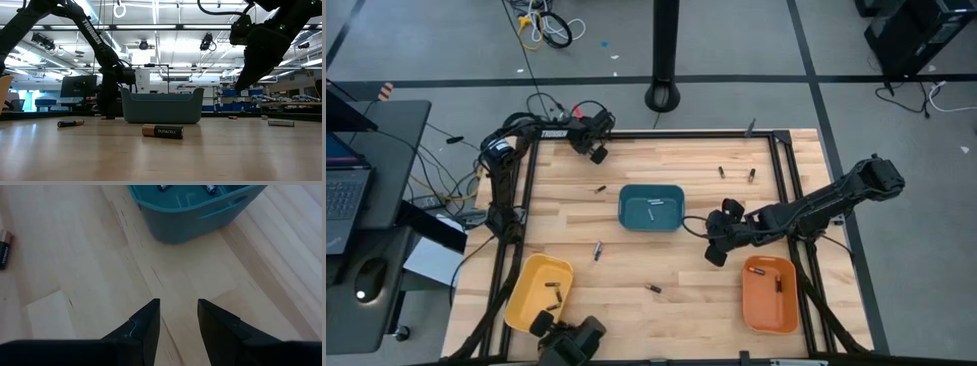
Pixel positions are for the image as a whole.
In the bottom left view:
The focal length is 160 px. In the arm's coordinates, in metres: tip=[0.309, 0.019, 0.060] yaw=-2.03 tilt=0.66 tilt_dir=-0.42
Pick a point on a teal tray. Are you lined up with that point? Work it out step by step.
Teal tray: at (201, 215)
Spot straight below the gripper: (174, 312)
Gap right in the picture ≈ 0.023 m
Gap up in the picture ≈ 0.080 m
Picture right, in the arm's axes = (cos(yaw), sin(yaw)) = (cos(-2.03), sin(-2.03)) = (-0.443, -0.896)
Picture up, in the arm's axes = (-sin(yaw), cos(yaw)) = (0.896, -0.443)
Move = gap right × picture right + gap up × picture up = 0.023 × (-0.443, -0.896) + 0.080 × (0.896, -0.443) = (0.061, -0.056) m
New position = tip + move = (0.309, 0.019) + (0.061, -0.056) = (0.370, -0.037) m
Distance to move = √(0.061² + (-0.056)²) = 0.083 m
Lined up (within 0.02 m)? 0.083 ≥ 0.02, so no
